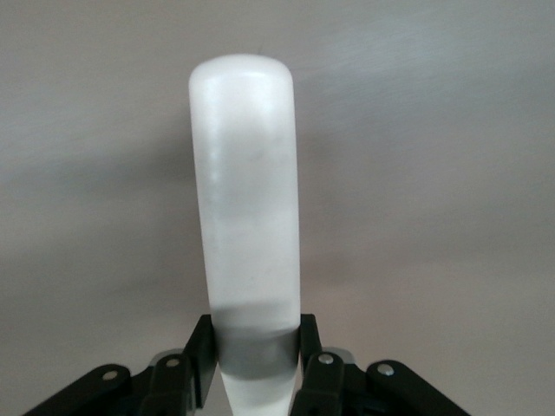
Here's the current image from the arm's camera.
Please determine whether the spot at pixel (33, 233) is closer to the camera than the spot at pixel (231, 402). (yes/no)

no

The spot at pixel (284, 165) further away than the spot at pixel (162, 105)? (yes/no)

no

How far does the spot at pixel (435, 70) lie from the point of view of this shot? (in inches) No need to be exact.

8 in

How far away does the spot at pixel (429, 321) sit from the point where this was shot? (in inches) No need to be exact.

10 in

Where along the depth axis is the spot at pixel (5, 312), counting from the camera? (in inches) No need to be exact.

10 in

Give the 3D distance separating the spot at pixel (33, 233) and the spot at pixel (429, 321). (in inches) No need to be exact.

12 in

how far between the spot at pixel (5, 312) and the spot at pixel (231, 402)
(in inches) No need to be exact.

9 in

